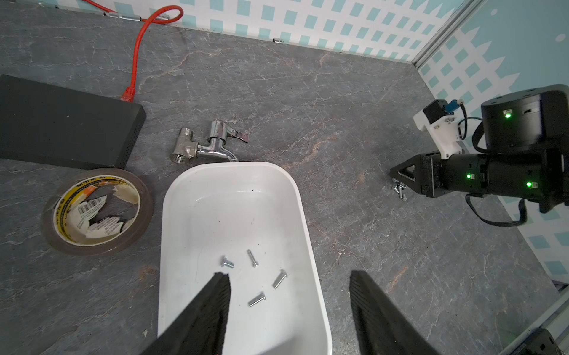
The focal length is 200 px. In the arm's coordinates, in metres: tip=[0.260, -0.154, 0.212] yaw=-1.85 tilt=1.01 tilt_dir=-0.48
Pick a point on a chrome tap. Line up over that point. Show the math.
Chrome tap: pixel (188, 149)
Going straight down, the gripper lands at: (241, 289)
Offset right in the image ≈ -0.099 m
Offset up in the image ≈ 0.170 m
Image right, in the arm's axes = (cos(yaw), sin(yaw)) = (cos(-1.85), sin(-1.85)) = (-0.276, -0.961)
Image up, in the arm's axes = (-sin(yaw), cos(yaw)) = (0.961, -0.276)
Move = offset right × image right + offset up × image up = -0.099 × (-0.276, -0.961) + 0.170 × (0.961, -0.276) = (0.191, 0.048) m
Goal = tip + move = (0.260, -0.154) + (0.191, 0.048) = (0.451, -0.106) m
Length of the move = √(0.191² + 0.048²) = 0.197 m
Lined up before the move (within 0.02 m)? 0.197 ≥ 0.02, so no
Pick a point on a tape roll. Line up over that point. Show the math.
Tape roll: pixel (60, 233)
Going straight down, the gripper lands at: (241, 289)
Offset right in the image ≈ -0.201 m
Offset up in the image ≈ 0.049 m
Image right, in the arm's axes = (cos(yaw), sin(yaw)) = (cos(-1.85), sin(-1.85)) = (-0.276, -0.961)
Image up, in the arm's axes = (-sin(yaw), cos(yaw)) = (0.961, -0.276)
Move = offset right × image right + offset up × image up = -0.201 × (-0.276, -0.961) + 0.049 × (0.961, -0.276) = (0.103, 0.180) m
Goal = tip + move = (0.260, -0.154) + (0.103, 0.180) = (0.363, 0.026) m
Length of the move = √(0.103² + 0.180²) = 0.207 m
Lined up before the move (within 0.02 m)? 0.207 ≥ 0.02, so no
